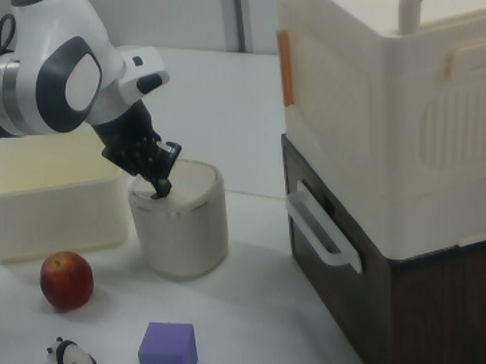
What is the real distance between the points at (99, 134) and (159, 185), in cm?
13.6
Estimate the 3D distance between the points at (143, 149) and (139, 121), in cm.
5.0
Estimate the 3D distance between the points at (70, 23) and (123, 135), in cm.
17.8
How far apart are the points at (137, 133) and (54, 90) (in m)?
0.188
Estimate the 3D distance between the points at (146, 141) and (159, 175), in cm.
7.0
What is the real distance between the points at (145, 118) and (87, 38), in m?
0.153
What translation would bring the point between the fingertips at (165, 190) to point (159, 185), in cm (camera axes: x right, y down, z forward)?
-0.6, -0.6, -2.5
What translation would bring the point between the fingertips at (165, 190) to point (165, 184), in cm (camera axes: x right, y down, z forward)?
0.1, -0.8, -2.6
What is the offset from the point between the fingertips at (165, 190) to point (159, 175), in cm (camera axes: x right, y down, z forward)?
-0.4, -1.8, -5.2
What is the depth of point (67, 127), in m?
0.917
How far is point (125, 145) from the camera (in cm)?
105.8
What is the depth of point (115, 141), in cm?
105.3
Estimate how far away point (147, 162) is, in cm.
110.7
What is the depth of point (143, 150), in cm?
109.1
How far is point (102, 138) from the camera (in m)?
1.061
